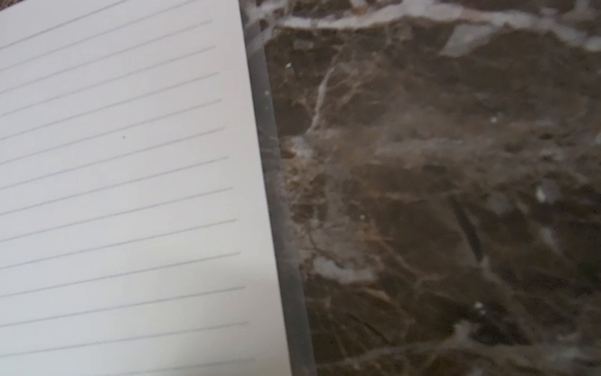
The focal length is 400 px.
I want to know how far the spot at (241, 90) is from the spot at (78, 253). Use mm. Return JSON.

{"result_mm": 69}

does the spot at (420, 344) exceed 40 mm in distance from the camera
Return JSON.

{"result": true}

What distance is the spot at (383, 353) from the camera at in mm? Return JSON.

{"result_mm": 101}

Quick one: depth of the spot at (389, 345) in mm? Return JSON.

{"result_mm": 102}

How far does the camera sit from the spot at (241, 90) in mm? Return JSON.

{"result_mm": 123}

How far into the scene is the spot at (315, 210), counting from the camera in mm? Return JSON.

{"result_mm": 113}

